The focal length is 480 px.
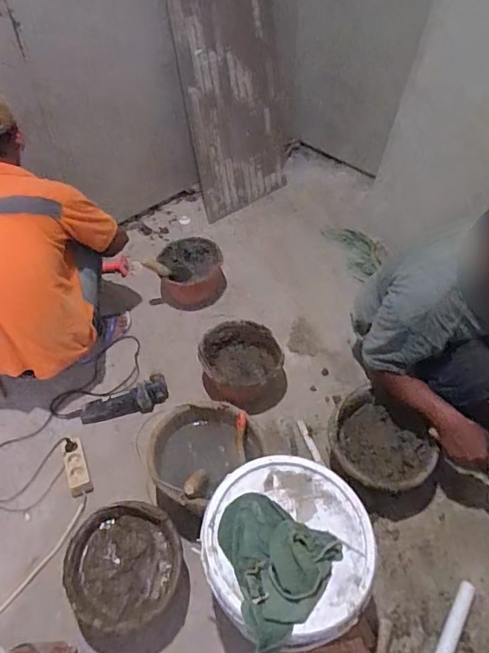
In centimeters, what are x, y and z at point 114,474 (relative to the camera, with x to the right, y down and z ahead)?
(-36.5, 40.7, 130.9)

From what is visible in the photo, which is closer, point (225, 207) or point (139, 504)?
point (139, 504)

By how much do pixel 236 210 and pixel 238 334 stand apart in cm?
84.7

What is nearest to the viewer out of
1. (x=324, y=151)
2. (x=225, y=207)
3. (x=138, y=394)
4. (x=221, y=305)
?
(x=138, y=394)

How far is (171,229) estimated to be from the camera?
2.111 meters

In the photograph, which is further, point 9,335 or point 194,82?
point 194,82

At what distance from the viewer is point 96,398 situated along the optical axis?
4.930 ft

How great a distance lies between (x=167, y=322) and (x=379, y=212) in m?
1.006

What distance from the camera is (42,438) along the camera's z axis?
1411 mm

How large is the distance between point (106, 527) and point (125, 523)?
0.152 feet

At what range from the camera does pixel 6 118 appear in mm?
1200

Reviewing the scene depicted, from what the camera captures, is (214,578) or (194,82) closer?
(214,578)

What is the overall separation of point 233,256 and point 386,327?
1.013 meters

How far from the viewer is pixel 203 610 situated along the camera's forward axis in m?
1.142

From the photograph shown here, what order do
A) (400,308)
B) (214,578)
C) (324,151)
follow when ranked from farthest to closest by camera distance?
1. (324,151)
2. (400,308)
3. (214,578)

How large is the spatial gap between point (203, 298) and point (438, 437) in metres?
0.905

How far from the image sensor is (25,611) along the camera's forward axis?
1.143m

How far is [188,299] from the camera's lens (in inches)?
69.99

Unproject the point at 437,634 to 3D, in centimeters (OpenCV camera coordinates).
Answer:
(41.6, 67.6, 112.4)

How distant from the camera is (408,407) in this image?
1271mm

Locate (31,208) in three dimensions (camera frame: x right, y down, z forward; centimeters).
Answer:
(-56.8, -31.6, 122.2)

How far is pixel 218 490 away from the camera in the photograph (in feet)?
3.119

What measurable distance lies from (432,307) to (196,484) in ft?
2.107
